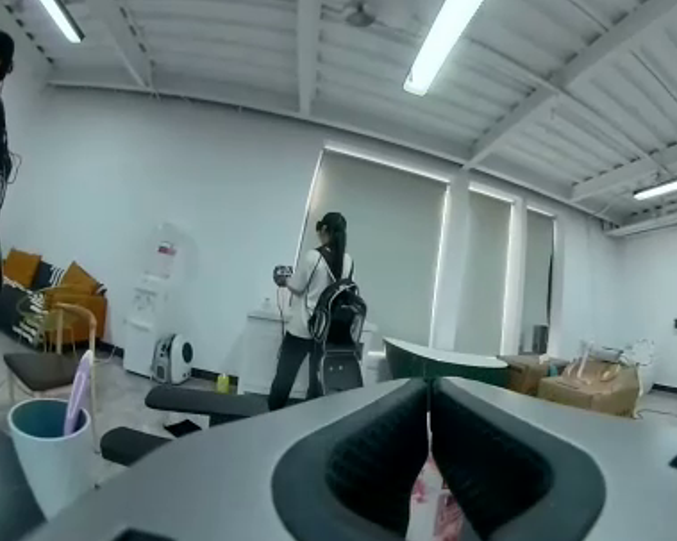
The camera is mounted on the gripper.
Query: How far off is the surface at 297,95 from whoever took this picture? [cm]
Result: The depth is 283.0 cm.
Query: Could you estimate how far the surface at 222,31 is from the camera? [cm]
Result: The surface at 222,31 sits about 205.0 cm away.
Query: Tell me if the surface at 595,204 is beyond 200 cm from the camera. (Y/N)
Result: Y
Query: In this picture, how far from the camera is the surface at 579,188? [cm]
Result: It's 274.2 cm away.
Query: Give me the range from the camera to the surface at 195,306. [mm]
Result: Its depth is about 2917 mm.
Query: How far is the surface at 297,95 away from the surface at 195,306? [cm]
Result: The distance is about 252.0 cm.
